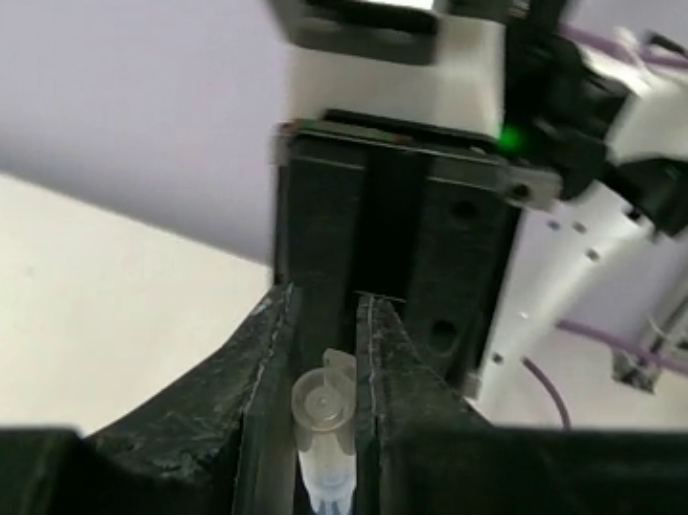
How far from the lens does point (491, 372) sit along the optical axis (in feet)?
1.739

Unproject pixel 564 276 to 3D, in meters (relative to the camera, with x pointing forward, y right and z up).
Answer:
(0.507, 0.149, -0.013)

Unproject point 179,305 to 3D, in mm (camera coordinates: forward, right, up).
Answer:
(757, -164, -47)

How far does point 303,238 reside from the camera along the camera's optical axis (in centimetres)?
20.0

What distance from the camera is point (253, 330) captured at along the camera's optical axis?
0.398 ft

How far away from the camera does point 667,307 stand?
0.784m

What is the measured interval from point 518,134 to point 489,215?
0.392 ft

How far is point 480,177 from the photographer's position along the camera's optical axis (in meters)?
0.190

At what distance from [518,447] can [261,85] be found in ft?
2.456

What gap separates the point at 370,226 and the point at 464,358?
0.154 feet

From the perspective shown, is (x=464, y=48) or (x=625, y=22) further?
(x=625, y=22)

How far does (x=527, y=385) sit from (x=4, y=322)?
51.4 cm

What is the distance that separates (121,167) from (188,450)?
823 mm

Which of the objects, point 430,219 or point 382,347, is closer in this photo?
point 382,347

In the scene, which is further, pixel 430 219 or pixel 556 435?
pixel 430 219

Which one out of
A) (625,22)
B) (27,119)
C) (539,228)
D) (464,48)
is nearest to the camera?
(464,48)

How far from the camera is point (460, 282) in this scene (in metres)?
0.197

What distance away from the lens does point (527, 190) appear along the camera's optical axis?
206 mm

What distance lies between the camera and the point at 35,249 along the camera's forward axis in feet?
2.505

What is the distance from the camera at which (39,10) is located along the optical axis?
759mm

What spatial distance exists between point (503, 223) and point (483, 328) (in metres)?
0.046

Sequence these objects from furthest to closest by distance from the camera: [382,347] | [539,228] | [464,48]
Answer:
[539,228]
[464,48]
[382,347]

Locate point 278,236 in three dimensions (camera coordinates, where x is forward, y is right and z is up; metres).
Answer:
(0.218, -0.019, 0.006)
